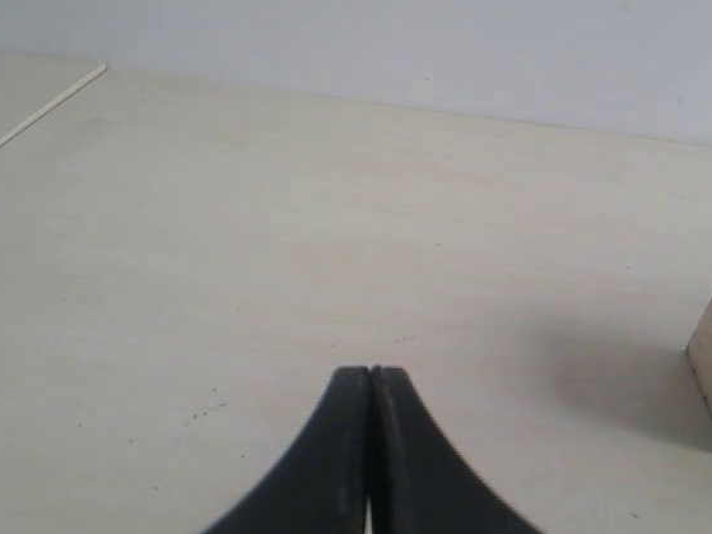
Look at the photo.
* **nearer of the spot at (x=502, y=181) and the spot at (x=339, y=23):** The spot at (x=502, y=181).
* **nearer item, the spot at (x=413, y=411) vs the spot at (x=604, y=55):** The spot at (x=413, y=411).
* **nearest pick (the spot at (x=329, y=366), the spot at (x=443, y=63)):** The spot at (x=329, y=366).
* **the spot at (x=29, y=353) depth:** 35.8 cm.
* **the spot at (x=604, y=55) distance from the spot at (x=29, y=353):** 54.1 cm.
